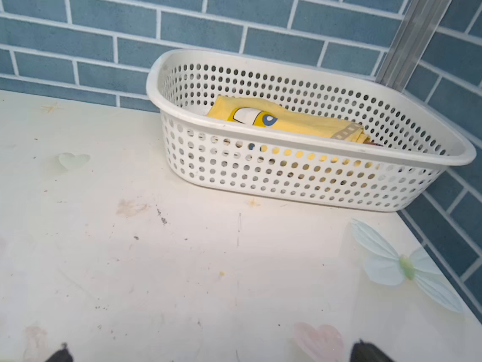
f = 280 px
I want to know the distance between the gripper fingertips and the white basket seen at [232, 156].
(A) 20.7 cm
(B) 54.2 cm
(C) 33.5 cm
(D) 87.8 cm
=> A
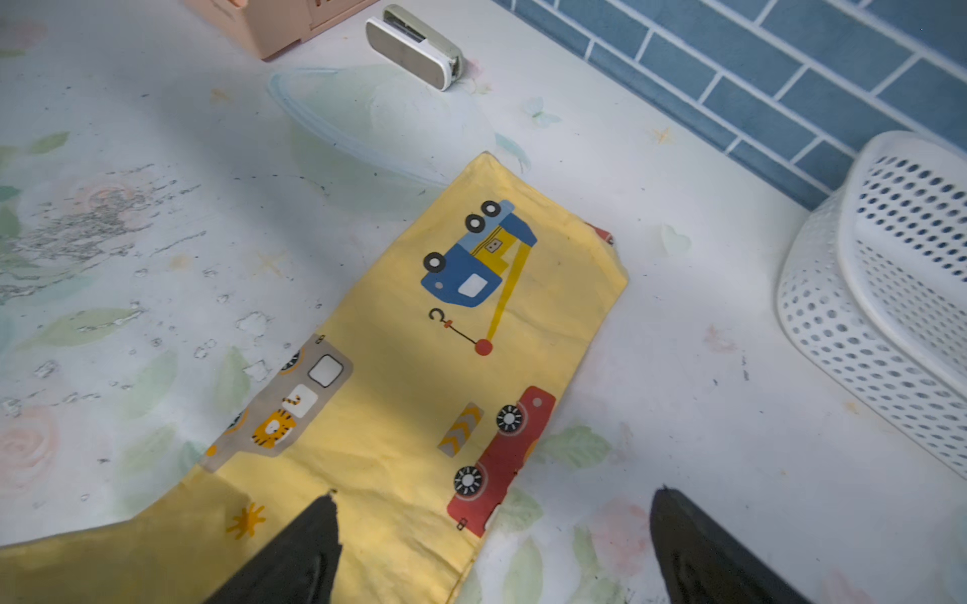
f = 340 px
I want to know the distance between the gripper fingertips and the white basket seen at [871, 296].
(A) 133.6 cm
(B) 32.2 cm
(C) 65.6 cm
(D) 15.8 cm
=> B
